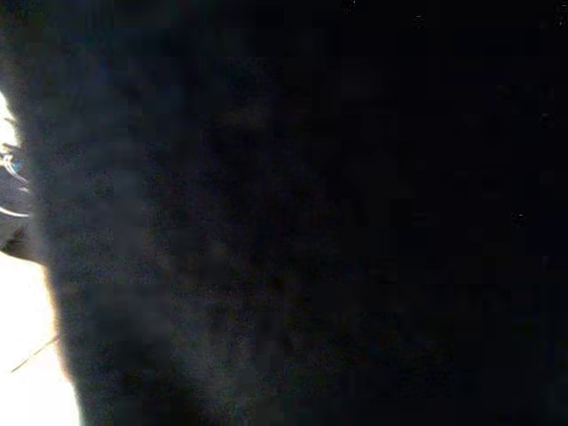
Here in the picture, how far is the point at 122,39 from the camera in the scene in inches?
2.02

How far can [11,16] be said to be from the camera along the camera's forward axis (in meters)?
0.051

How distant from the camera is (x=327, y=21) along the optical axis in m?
0.052
